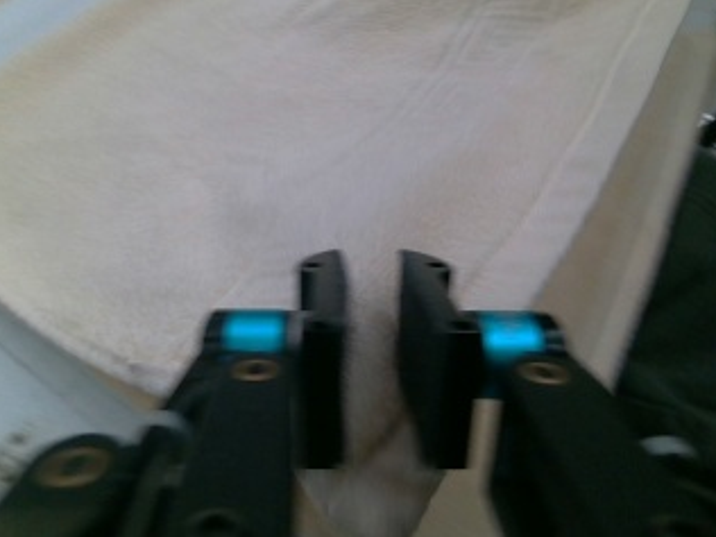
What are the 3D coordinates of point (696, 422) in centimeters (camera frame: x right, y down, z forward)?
(16.8, 7.7, 25.6)

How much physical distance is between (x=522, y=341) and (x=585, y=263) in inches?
5.68

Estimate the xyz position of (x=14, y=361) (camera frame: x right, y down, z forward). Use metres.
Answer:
(-0.148, 0.040, 0.200)

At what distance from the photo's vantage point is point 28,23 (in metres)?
0.373

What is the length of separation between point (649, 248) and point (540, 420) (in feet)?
0.592

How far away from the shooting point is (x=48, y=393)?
0.629 ft

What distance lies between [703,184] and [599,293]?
18.5 centimetres

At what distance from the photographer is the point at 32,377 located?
7.71 inches

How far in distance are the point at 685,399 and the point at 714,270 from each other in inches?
3.20

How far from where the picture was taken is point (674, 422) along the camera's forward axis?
258 millimetres

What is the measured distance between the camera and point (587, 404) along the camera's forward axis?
2.58 inches

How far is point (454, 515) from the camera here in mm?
160

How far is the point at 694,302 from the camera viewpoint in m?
0.286

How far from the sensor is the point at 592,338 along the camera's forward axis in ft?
0.624

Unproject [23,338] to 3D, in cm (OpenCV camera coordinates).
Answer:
(-14.8, 3.1, 20.7)

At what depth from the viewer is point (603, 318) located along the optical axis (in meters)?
0.196
